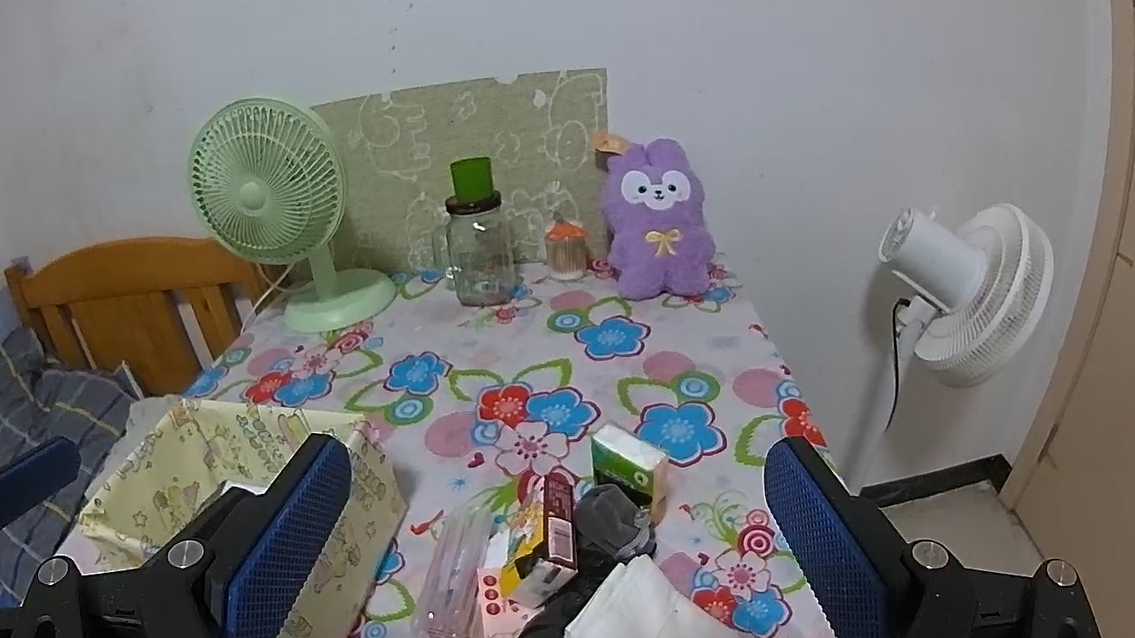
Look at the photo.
Would the purple plush rabbit be too wide to fit between fingers spread 7 centimeters apart?
A: No B: Yes
Answer: B
Toward the patterned green board at pixel (398, 141), how far does the white fan at pixel (982, 282) need to go in each camera direction: left/right, up/down, forward/back?
A: left by 82.8 centimeters, down by 20.9 centimeters, forward by 17.7 centimeters B: right by 82.8 centimeters, down by 20.9 centimeters, forward by 17.7 centimeters C: left by 82.8 centimeters, up by 20.9 centimeters, forward by 17.7 centimeters D: right by 82.8 centimeters, up by 20.9 centimeters, forward by 17.7 centimeters
Answer: C
Compared with the patterned green board at pixel (398, 141), is the purple plush rabbit further right or left in the photo?
A: left B: right
Answer: B
